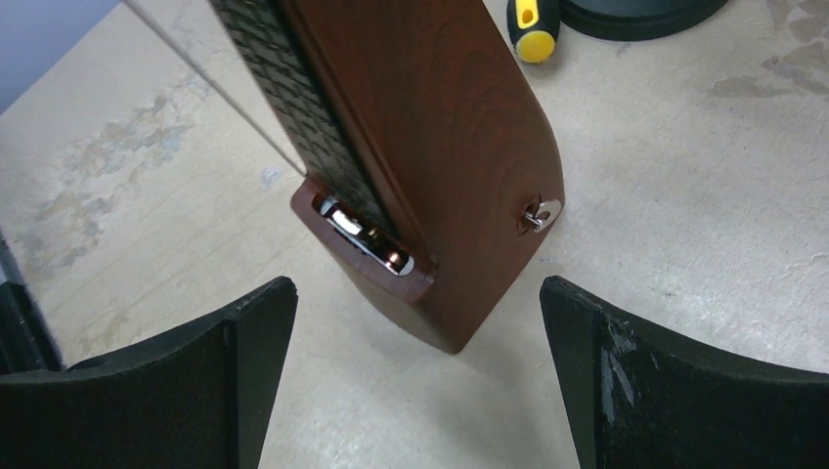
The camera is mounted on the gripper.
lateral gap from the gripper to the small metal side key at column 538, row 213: 5.3 centimetres to the right.
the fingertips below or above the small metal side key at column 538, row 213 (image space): Below.
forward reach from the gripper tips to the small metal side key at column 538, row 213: 4.6 centimetres.
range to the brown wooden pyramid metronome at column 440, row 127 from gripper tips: 5.5 centimetres.
